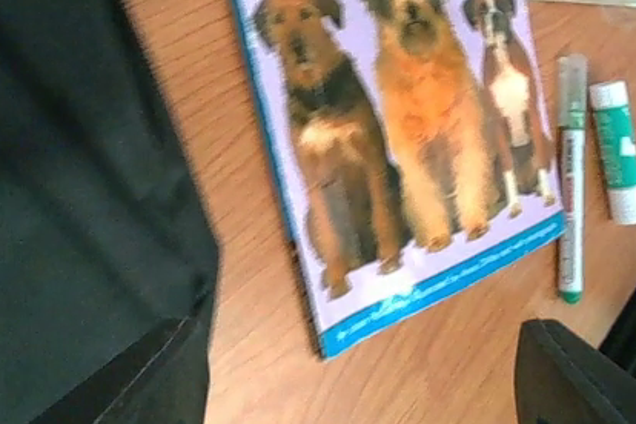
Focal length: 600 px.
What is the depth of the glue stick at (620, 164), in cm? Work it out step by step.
Actual size: about 8.2 cm
Endpoints: (606, 84), (631, 223)
Apparent size = sqrt((631 - 606)^2 + (223 - 84)^2) = 141 px
Depth = focal length * actual size / apparent size = 600 * 8.2 / 141 = 34.9 cm
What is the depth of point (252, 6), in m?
0.221
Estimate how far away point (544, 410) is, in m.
0.089
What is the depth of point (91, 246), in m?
0.151
